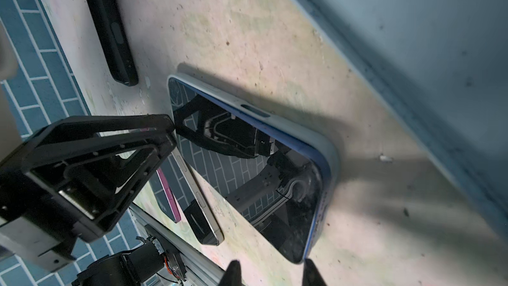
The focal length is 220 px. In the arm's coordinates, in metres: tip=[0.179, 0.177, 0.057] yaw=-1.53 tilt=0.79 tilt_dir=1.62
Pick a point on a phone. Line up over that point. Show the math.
Phone: pixel (268, 163)
Spot straight below the gripper: (294, 242)
Gap right in the picture ≈ -0.021 m
Gap up in the picture ≈ 0.033 m
Picture right, in the arm's axes = (cos(yaw), sin(yaw)) = (cos(-1.53), sin(-1.53)) = (0.041, -0.999)
Picture up, in the arm's axes = (-sin(yaw), cos(yaw)) = (0.999, 0.041)
Move = gap right × picture right + gap up × picture up = -0.021 × (0.041, -0.999) + 0.033 × (0.999, 0.041) = (0.032, 0.022) m
Goal = tip + move = (0.179, 0.177) + (0.032, 0.022) = (0.211, 0.199) m
Distance to move = √(0.032² + 0.022²) = 0.039 m
Already lined up (within 0.02 m)? 0.039 ≥ 0.02, so no
